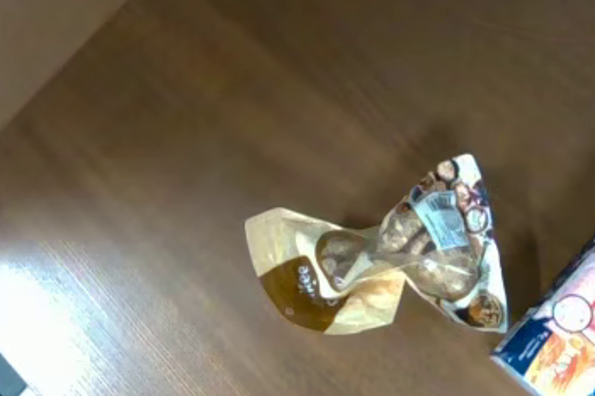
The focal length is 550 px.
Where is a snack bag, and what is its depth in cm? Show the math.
Position in the image: (337, 271)
Edges: (275, 303), (493, 240)
Size in pixels = sqrt((493 - 275)^2 + (303 - 240)^2) = 227 px
Actual size: about 17.9 cm
Depth = focal length * actual size / size in pixels = 550 * 17.9 / 227 = 43.4 cm
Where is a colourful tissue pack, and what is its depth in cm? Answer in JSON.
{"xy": [590, 328], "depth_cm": 39.3}
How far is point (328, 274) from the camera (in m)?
0.43
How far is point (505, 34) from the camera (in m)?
0.51
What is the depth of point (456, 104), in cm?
50.4
